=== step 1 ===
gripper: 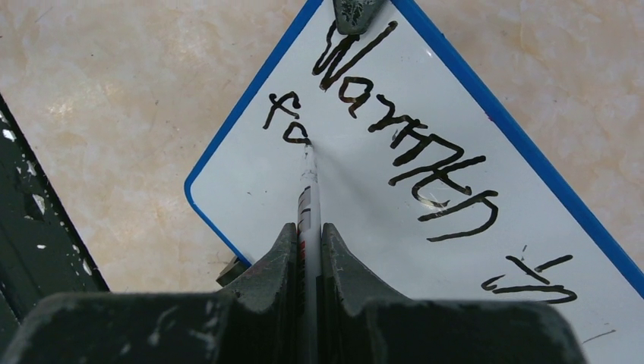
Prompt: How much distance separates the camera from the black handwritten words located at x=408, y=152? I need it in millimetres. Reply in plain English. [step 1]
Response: It's roughly 157 mm from the lens.

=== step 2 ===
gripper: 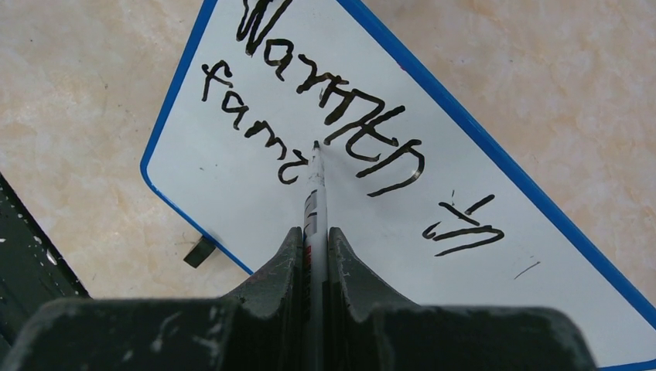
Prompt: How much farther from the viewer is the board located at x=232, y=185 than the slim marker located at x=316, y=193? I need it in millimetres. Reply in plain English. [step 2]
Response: By about 73 mm.

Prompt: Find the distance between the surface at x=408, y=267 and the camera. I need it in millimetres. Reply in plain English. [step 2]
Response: The camera is 204 mm from the surface at x=408, y=267.

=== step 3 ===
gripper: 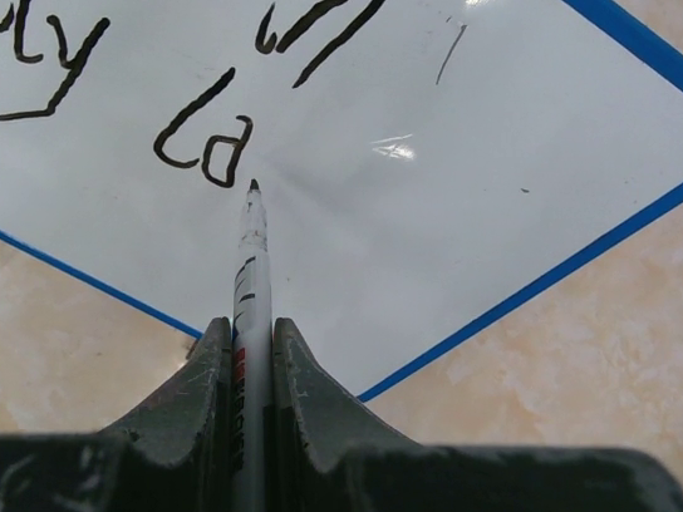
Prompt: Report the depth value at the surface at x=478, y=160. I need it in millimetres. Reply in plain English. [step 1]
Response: Looks like 144 mm.

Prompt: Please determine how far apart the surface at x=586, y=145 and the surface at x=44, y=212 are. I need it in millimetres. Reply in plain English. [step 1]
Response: They're about 514 mm apart.

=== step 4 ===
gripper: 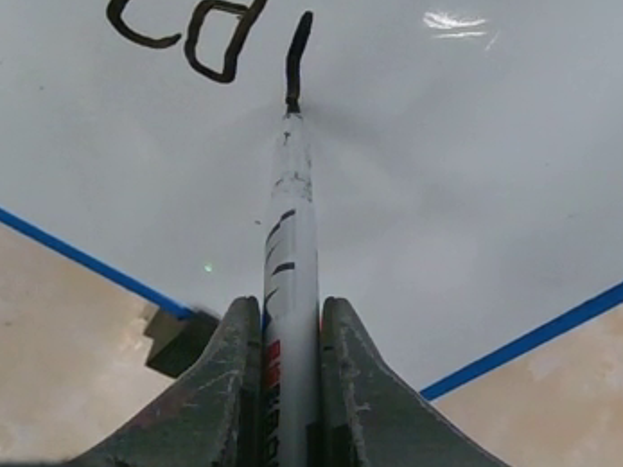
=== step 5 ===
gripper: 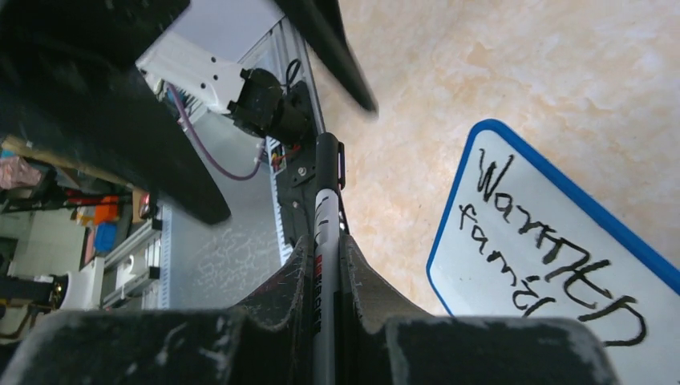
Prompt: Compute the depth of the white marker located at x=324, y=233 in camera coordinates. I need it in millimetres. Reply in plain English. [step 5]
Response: Roughly 136 mm from the viewpoint.

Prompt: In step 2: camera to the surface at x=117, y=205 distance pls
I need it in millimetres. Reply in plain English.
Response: It's 284 mm away.

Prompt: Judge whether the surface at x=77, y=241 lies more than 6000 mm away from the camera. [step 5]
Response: No.

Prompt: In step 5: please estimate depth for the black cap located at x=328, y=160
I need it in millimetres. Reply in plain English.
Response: I'd say 167 mm.

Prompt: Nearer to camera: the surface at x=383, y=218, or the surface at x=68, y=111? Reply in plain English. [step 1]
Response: I'd say the surface at x=383, y=218.

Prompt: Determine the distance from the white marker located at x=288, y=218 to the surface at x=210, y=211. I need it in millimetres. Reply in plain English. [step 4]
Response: approx 72 mm

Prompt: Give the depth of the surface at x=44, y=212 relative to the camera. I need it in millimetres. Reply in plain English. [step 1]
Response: It's 267 mm away.

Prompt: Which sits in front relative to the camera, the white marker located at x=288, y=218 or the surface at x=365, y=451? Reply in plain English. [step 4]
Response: The nearer one is the surface at x=365, y=451.

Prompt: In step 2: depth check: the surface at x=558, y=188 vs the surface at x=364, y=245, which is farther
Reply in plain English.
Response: The surface at x=558, y=188 is the more distant one.

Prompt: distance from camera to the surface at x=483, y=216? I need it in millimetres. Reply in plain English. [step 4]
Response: Estimated at 192 mm.

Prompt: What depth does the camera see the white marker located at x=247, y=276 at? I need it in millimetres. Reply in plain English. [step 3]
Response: I'd say 143 mm.

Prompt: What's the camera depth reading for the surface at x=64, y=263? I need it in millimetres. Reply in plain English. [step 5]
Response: Approximately 3337 mm.

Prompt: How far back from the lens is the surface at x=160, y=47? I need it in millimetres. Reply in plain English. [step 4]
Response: I'd say 173 mm.

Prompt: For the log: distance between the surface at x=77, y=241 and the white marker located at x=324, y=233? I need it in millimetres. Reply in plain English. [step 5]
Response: Just about 4238 mm.

